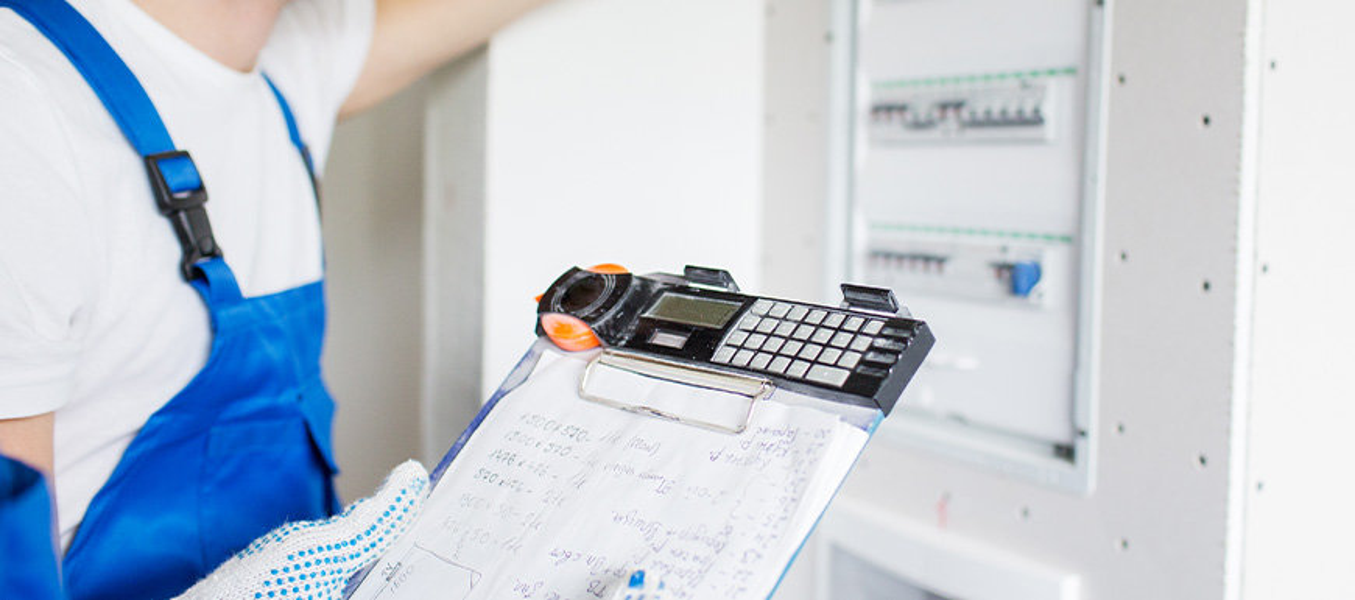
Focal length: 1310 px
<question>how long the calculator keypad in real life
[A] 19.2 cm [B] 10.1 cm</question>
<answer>B</answer>
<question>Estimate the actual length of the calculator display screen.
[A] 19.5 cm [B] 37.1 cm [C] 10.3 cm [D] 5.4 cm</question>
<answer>D</answer>
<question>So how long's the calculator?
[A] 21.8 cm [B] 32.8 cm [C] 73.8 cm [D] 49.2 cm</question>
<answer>A</answer>
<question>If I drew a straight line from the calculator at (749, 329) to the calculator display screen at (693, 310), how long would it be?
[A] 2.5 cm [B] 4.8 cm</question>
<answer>B</answer>
